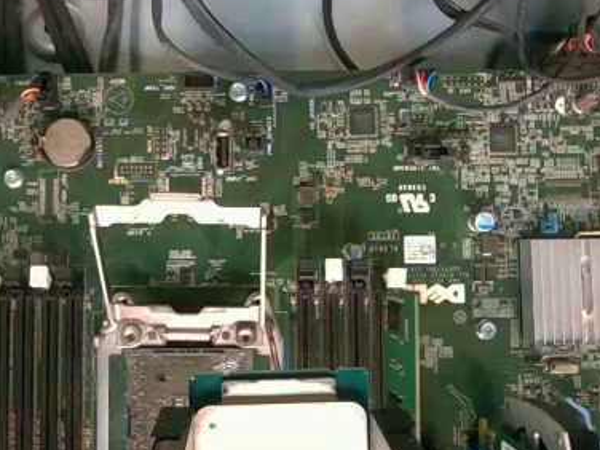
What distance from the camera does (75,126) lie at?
9.90 inches

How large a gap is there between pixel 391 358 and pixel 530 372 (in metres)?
0.062

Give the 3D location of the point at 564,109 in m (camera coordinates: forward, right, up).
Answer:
(0.271, 0.110, 0.049)

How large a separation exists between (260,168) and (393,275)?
0.226 feet

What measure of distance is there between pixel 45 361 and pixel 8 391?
0.81 inches

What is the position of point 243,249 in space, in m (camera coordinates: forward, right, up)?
(0.262, -0.024, -0.010)

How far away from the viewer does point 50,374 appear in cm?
25.2

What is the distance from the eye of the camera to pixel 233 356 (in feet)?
0.842

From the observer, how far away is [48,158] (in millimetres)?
252

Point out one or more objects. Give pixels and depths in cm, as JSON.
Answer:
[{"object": "circuit board", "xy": [329, 197], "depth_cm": 26.4}]

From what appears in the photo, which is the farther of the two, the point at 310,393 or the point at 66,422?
the point at 66,422

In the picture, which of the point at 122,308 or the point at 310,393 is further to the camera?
the point at 122,308

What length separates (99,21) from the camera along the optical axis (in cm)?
27.6

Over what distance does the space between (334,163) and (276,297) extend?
0.197 feet

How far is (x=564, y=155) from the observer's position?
271 millimetres

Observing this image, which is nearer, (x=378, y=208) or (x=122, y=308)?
(x=122, y=308)

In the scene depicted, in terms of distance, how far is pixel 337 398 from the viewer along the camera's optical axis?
0.506 ft

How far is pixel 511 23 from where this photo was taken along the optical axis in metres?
0.271
